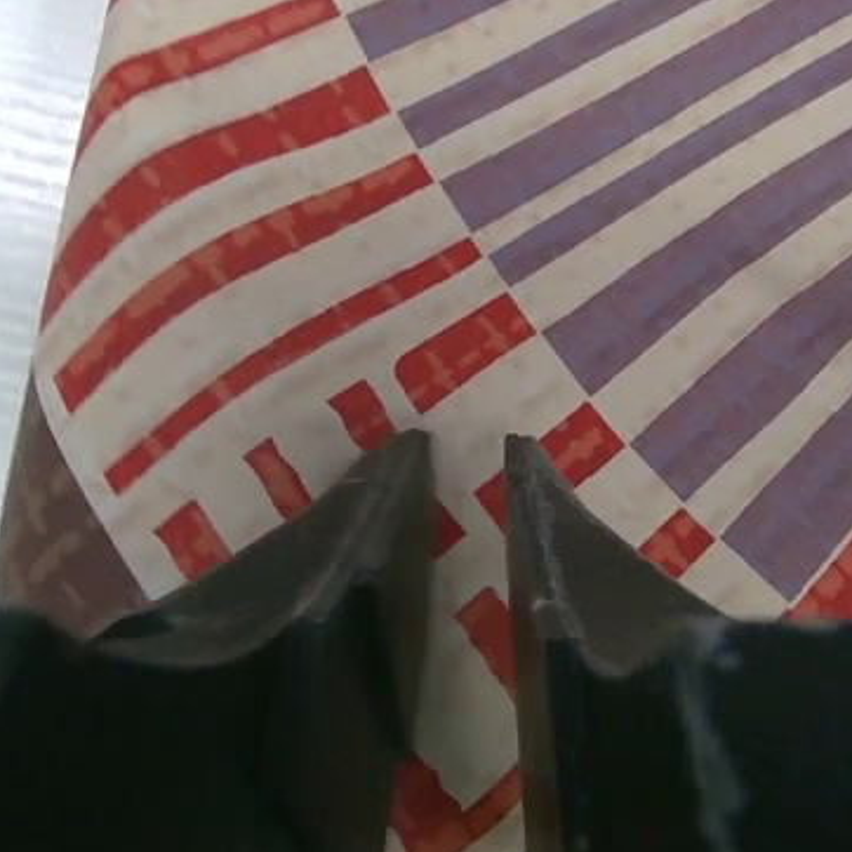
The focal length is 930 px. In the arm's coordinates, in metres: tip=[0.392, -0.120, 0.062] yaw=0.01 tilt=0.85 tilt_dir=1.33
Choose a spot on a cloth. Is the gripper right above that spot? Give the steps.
Cloth: at (681, 125)
Where the gripper would land: (432, 426)
Offset right in the image ≈ 0.065 m
Offset up in the image ≈ 0.059 m
Image right, in the arm's axes = (cos(yaw), sin(yaw)) = (cos(0.01), sin(0.01)) = (1.000, 0.010)
Image up, in the arm's axes = (-sin(yaw), cos(yaw)) = (-0.010, 1.000)
Move = offset right · image right + offset up · image up = 0.065 · (1.000, 0.010) + 0.059 · (-0.010, 1.000) = (0.064, 0.060) m
Target = tip + move = (0.392, -0.120) + (0.064, 0.060) = (0.456, -0.060) m
Length of the move = √(0.064² + 0.060²) = 0.088 m
Lined up (within 0.02 m)? 0.088 ≥ 0.02, so no
